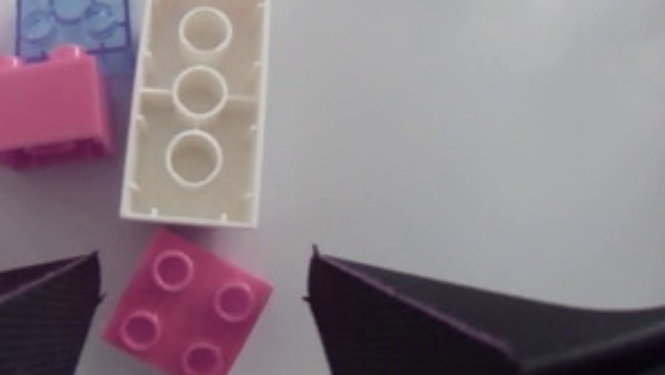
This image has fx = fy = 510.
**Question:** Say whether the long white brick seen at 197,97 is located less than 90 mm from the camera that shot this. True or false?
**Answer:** False.

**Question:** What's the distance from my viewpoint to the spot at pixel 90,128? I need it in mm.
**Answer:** 99 mm.

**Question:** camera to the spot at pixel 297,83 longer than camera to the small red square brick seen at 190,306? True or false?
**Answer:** True.

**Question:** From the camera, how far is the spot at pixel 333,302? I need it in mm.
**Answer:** 116 mm.

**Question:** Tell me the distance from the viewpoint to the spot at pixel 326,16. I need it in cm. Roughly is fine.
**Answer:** 15 cm.

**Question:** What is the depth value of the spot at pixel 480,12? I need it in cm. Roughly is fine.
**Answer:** 17 cm.

